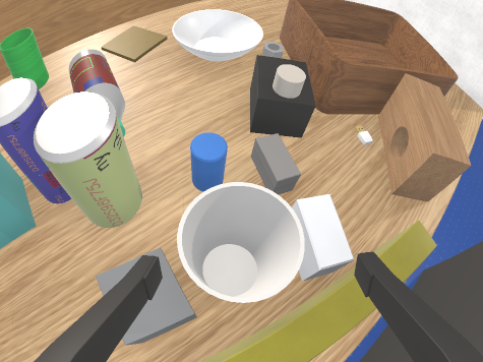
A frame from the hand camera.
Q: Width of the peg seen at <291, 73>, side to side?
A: ~3.3 centimetres
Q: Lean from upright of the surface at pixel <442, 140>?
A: ~90°
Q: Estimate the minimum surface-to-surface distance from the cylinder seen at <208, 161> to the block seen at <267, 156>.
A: ~3.9 centimetres
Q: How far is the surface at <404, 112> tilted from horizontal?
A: ~90°
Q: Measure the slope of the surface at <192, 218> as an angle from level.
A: ~82°
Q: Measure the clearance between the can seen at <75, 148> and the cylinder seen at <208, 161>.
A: ~5.4 centimetres
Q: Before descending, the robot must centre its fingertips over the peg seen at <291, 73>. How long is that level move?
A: ~22.2 centimetres
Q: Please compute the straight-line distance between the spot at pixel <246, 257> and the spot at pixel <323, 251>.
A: ~7.4 centimetres
